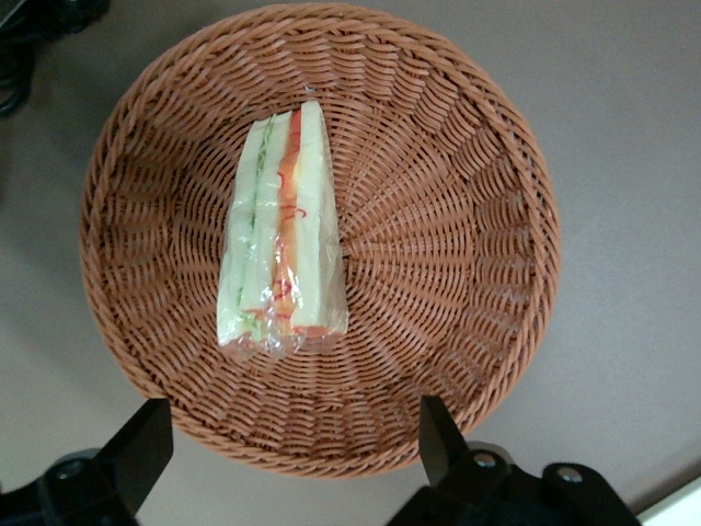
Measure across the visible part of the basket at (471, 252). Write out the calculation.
Real span ≈ 29.0 cm
Opposite edges: (80, 240), (559, 240)
Apparent span = 559 − 80 = 479 px
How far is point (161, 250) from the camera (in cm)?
30.2
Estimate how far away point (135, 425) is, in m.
0.126
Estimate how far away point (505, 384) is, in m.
0.262
